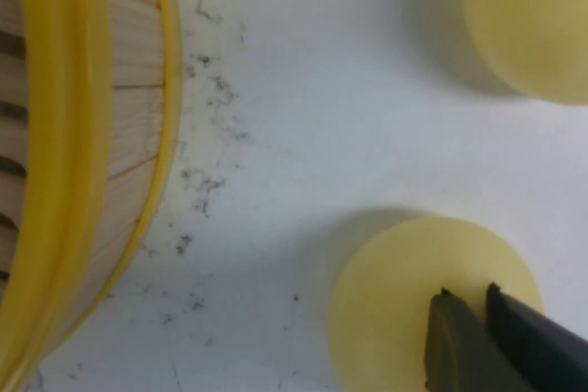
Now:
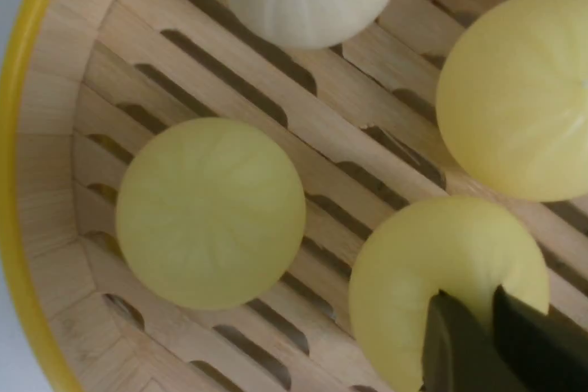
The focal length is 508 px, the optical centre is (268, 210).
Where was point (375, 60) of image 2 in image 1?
out of view
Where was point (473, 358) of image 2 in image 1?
on the gripper
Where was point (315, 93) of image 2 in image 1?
out of view
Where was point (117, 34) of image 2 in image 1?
out of view
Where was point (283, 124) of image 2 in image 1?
out of view
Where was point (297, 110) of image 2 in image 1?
out of view
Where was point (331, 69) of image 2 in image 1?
out of view
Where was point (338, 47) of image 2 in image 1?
out of view
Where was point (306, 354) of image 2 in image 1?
out of view
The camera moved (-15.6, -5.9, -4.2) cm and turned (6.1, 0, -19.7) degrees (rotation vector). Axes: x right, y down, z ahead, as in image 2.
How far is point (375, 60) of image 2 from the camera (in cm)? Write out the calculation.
In image 1: out of view, so can't triangulate
Depth ≈ 16.5 cm
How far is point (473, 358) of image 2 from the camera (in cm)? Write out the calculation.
In image 1: it moves with the camera, so can't triangulate
Depth ≈ 7.9 cm
